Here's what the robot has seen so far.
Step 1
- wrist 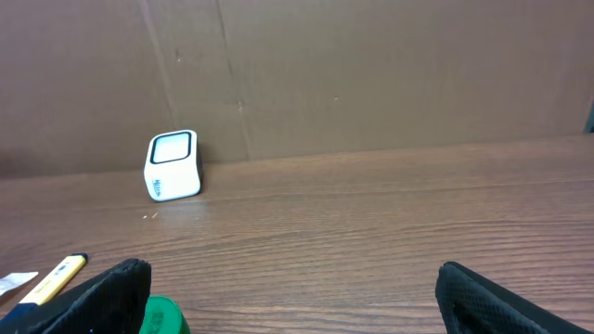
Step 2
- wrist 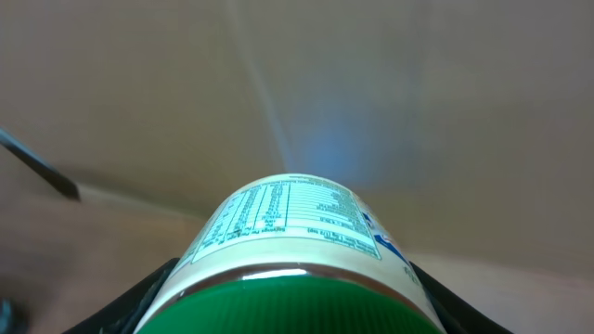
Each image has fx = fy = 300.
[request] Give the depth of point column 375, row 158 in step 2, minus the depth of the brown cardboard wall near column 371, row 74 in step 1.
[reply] -24.2 cm.
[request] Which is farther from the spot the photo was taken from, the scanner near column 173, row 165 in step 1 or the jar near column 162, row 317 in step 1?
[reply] The scanner.
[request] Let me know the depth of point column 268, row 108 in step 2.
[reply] 30.2 cm.
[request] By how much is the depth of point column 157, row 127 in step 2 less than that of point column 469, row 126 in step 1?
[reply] 19.3 cm.
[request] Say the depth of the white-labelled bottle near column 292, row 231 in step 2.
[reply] 7.1 cm.
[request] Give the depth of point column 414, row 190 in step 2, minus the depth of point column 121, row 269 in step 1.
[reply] 25.2 cm.
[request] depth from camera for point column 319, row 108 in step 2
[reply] 28.4 cm.
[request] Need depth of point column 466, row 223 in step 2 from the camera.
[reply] 35.3 cm.
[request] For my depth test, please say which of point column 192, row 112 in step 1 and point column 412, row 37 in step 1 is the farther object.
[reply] Point column 192, row 112 in step 1.
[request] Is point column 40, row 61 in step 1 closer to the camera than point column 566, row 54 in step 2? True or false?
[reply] False.
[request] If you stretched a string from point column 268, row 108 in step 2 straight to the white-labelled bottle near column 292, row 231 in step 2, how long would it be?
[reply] 24.3 cm.
